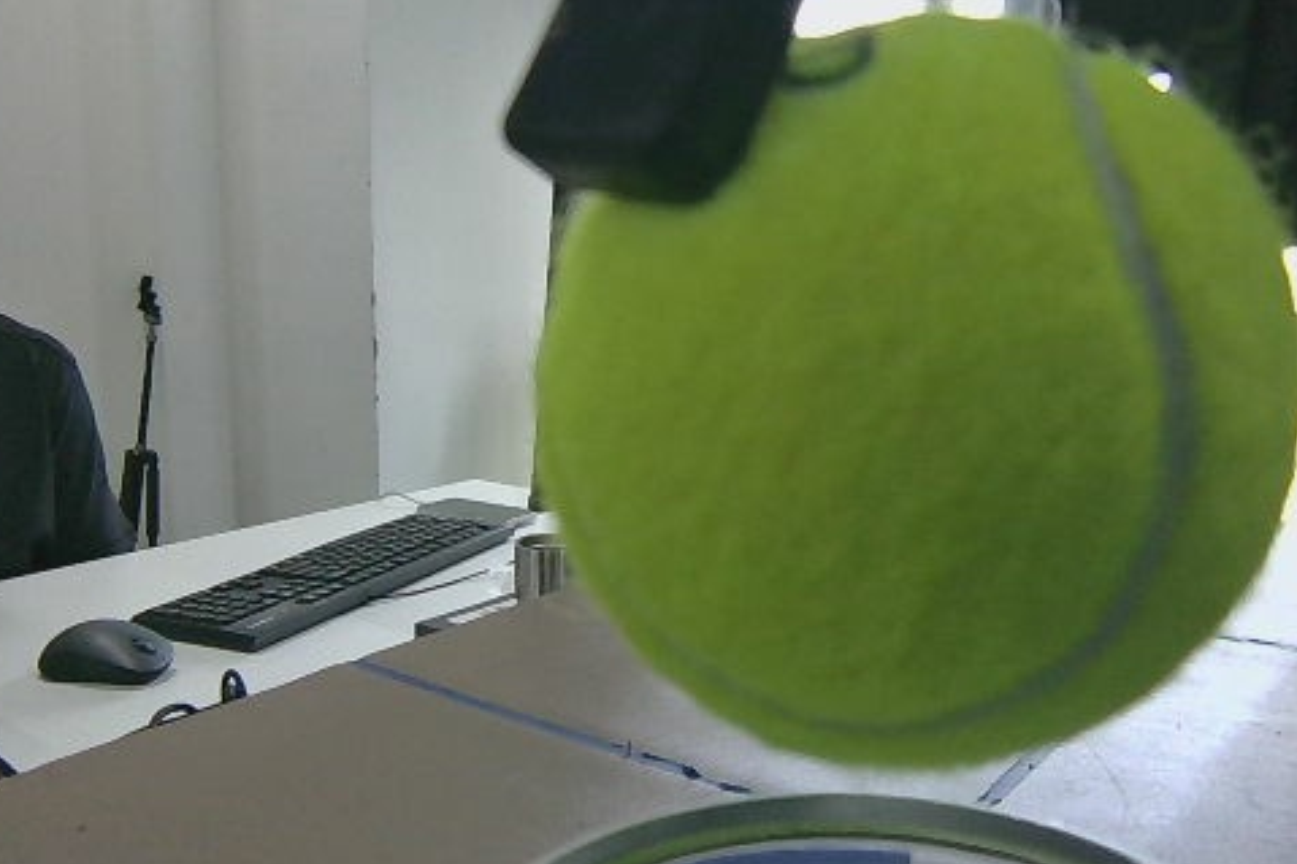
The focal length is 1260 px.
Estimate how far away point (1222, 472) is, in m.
0.148
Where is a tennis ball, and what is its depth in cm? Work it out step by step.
Location: (921, 418)
Edges: (618, 625), (1250, 169)
Size in pixels = √((1250 - 618)² + (625 - 169)²) = 779 px
Real size ≈ 9.8 cm
Distance = focal length · real size / size in pixels = 1260 · 9.8 / 779 = 15.9 cm
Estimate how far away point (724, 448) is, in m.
0.152
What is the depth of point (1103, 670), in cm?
15.6
